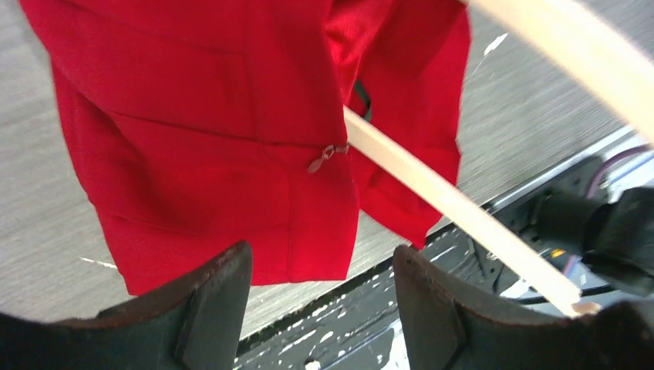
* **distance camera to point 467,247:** 36.5 centimetres.
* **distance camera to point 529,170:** 37.6 centimetres.
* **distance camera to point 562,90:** 36.4 centimetres.
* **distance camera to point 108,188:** 22.0 centimetres.
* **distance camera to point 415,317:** 11.1 centimetres.
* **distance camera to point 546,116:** 36.4 centimetres.
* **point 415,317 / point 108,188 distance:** 21.1 centimetres.
